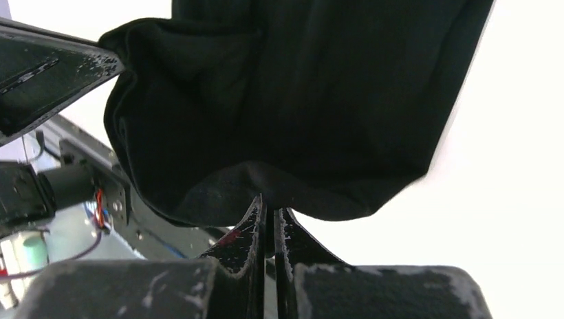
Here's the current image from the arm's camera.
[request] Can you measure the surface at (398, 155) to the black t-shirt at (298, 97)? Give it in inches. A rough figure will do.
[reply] roughly 3in
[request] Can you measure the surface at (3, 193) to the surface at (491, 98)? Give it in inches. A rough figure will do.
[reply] roughly 19in
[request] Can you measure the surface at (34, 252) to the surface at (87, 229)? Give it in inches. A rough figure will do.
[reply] roughly 13in
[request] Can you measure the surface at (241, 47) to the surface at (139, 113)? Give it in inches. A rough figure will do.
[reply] roughly 3in
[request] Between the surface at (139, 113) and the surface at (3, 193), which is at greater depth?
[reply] the surface at (3, 193)
